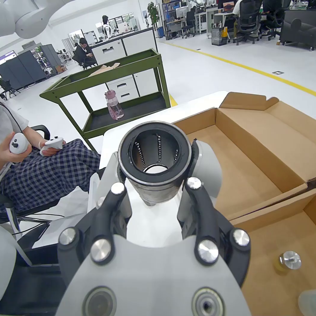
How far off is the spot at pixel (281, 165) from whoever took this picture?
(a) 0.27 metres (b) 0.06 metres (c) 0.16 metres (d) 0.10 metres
a

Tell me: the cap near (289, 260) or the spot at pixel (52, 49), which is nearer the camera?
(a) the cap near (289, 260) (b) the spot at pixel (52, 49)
a

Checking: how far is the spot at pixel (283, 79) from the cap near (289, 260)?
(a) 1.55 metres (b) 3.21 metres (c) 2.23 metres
c

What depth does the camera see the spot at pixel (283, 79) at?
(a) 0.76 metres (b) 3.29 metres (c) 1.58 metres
c

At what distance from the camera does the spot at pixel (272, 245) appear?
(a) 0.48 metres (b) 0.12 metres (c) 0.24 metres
c

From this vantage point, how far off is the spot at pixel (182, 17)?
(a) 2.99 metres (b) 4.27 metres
b

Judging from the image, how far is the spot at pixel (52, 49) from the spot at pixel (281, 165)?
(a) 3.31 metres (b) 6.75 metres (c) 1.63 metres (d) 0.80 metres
b

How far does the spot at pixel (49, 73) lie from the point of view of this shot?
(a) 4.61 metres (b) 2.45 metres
a

